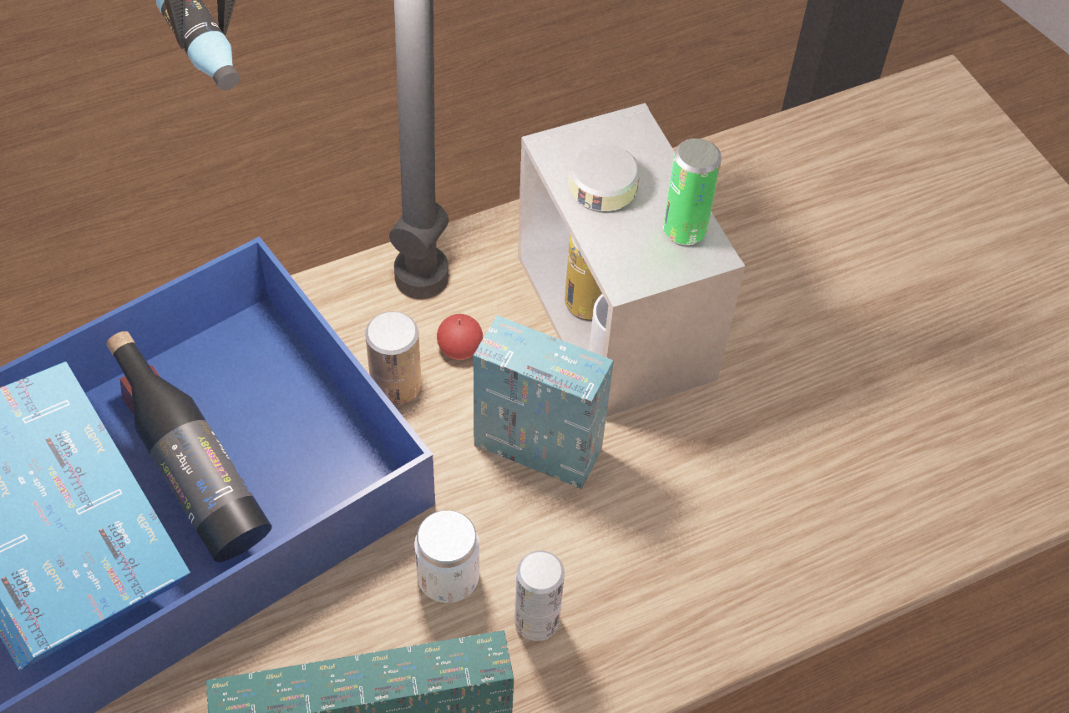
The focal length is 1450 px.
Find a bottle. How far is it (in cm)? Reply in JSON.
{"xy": [190, 458], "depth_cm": 167.0}
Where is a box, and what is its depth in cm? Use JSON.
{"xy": [540, 401], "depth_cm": 168.5}
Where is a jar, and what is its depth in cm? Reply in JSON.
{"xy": [447, 556], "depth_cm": 162.9}
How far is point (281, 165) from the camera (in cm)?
315.8
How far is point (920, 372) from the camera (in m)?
1.92
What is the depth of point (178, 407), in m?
1.69
